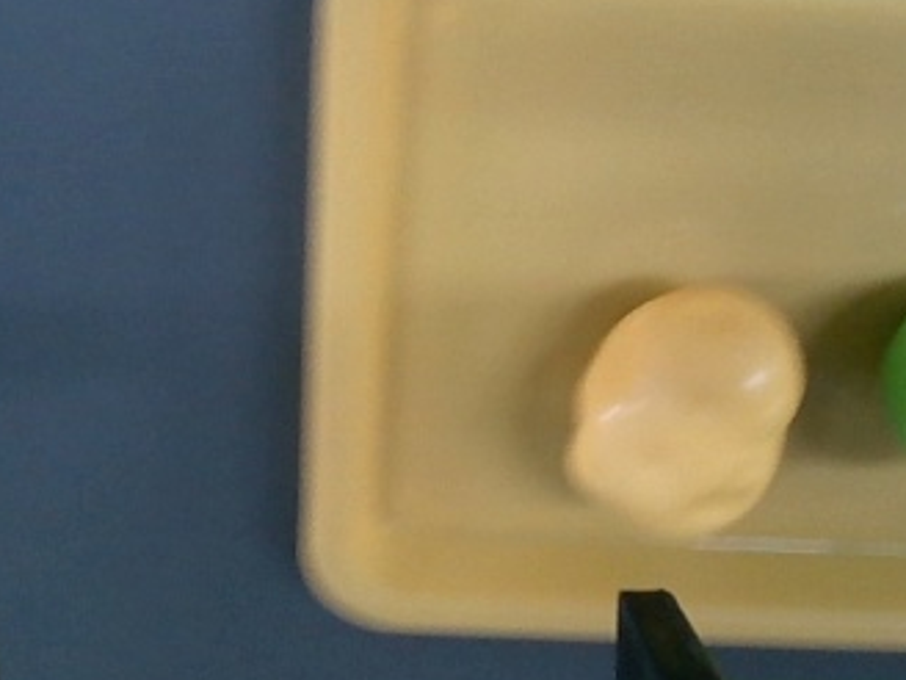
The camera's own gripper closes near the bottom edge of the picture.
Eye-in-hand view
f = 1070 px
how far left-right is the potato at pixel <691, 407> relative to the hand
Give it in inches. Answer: 4.4 to the right
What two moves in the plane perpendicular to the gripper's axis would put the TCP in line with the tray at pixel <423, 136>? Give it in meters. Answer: 0.026 to the right / 0.085 up
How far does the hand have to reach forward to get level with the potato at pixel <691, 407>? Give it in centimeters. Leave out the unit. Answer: 18.5
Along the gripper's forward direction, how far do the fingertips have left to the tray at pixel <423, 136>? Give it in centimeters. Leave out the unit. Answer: 20.1
